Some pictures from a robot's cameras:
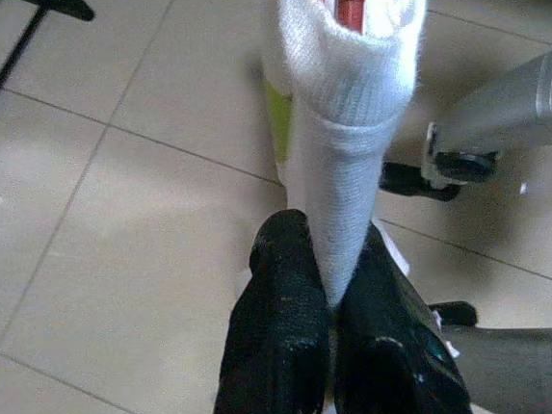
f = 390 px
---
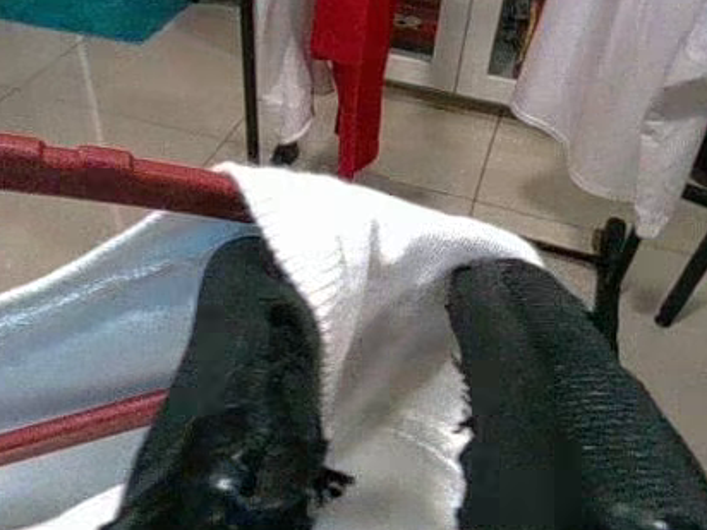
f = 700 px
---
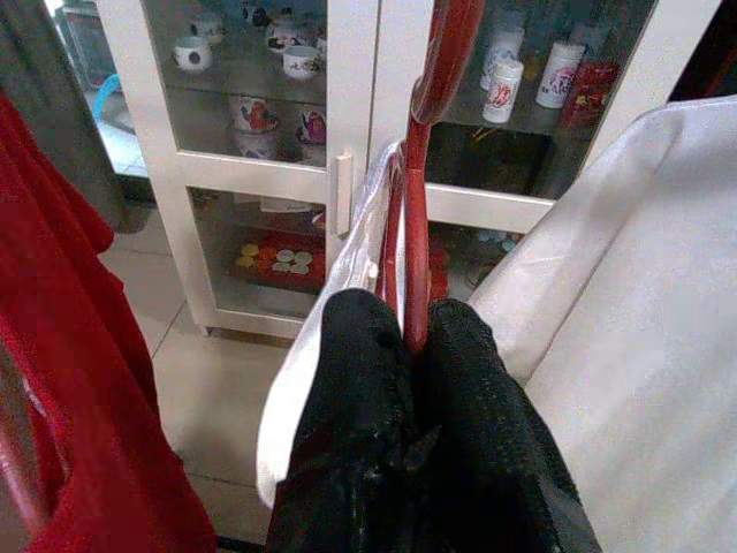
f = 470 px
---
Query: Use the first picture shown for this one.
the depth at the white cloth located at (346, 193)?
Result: I'd say 5.7 centimetres.
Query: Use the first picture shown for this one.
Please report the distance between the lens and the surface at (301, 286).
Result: Depth: 6.4 centimetres.
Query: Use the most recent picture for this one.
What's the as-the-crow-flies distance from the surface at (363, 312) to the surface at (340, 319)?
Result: Roughly 0.4 centimetres in a straight line.
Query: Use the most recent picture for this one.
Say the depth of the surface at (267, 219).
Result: The surface at (267, 219) sits about 83.3 centimetres away.
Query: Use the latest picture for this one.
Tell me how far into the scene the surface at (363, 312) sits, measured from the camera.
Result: 7.9 centimetres.
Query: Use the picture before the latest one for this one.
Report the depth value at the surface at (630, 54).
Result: Approximately 86.9 centimetres.
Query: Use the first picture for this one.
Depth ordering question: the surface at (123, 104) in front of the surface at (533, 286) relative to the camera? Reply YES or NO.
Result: NO
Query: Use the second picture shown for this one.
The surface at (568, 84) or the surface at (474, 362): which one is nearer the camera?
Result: The surface at (474, 362) is closest.
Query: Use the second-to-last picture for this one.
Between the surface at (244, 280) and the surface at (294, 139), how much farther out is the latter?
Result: That's about 97.5 centimetres.
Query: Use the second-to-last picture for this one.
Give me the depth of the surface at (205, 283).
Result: Maybe 7.6 centimetres.
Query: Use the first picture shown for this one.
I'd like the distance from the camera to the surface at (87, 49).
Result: 94.4 centimetres.
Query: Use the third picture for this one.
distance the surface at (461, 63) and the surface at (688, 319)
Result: Estimated: 20.2 centimetres.
